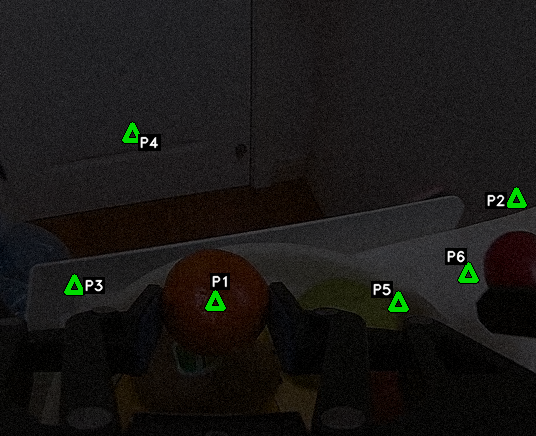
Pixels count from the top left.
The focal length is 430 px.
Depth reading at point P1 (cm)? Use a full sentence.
The camera's distance to point P1 comes out to 12.8 cm.

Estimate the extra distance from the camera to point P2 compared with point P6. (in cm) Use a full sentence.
The difference in camera distance, point P2 minus point P6, is 28.3 cm.

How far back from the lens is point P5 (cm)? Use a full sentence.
In this image, the depth of point P5 is roughly 21.5 cm.

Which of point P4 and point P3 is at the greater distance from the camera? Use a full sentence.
Seen from the camera, of point P4 and point P3 the further one is point P4.

